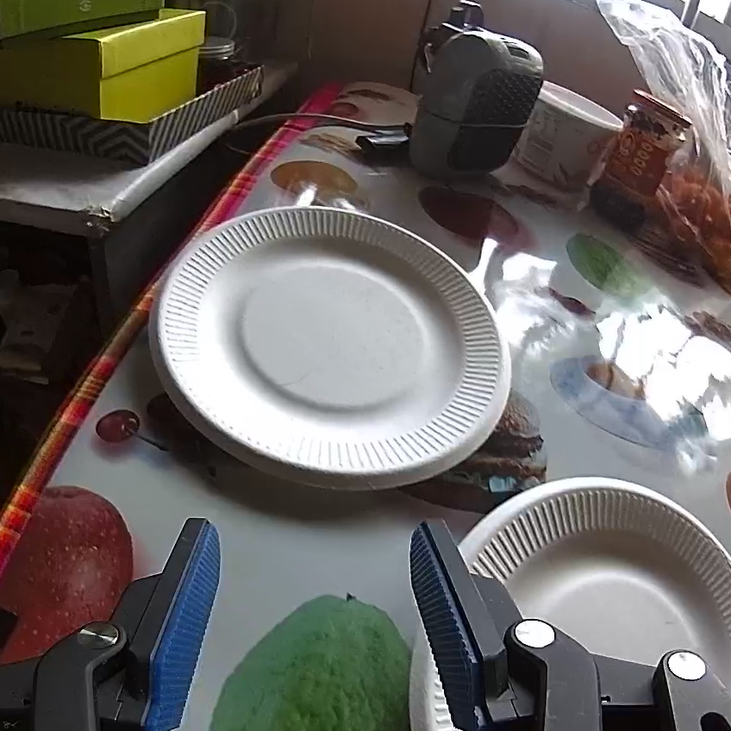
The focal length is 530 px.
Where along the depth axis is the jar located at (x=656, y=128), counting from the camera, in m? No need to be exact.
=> ~0.36 m
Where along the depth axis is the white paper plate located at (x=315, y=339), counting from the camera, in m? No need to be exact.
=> ~0.26 m
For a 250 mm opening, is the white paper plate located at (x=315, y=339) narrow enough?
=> yep
